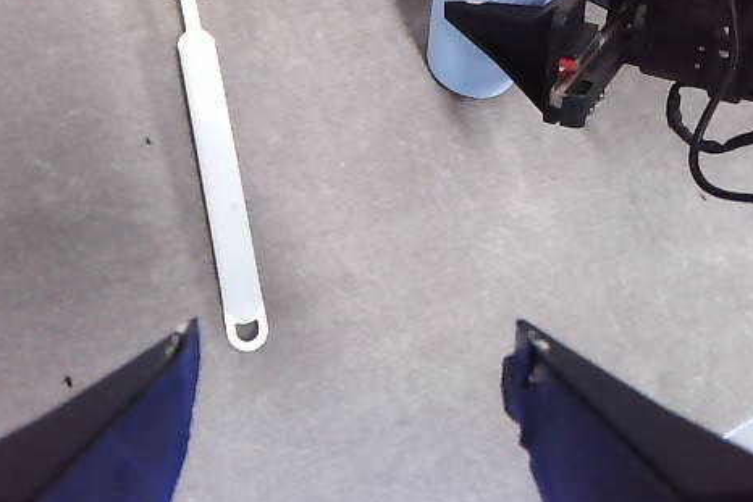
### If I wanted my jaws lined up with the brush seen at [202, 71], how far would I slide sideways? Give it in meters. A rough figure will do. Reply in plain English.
The arm's lateral step to align the jaws with the brush seen at [202, 71] is 0.08 meters to the left.

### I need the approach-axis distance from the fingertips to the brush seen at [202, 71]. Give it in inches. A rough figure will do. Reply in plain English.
Counting only the direction the gripper points, the brush seen at [202, 71] is ahead of the jaw tips by 10 inches.

